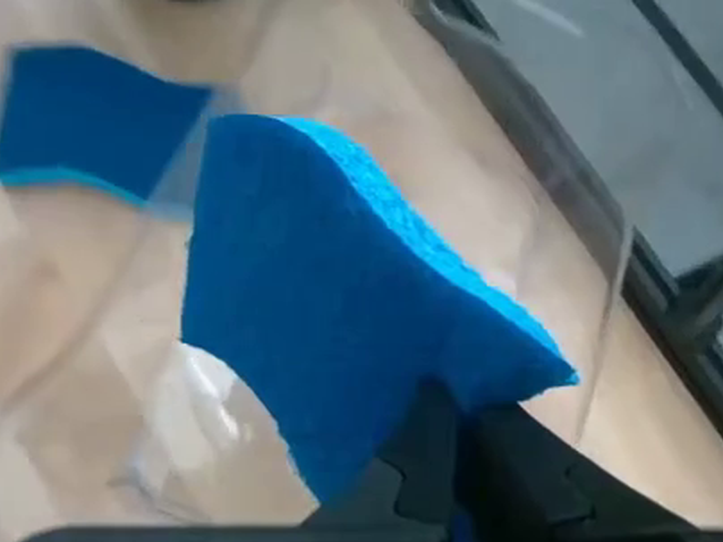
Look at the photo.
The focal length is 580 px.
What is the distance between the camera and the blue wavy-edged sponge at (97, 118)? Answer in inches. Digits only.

10.8

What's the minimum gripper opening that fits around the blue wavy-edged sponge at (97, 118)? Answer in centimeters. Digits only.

8.3

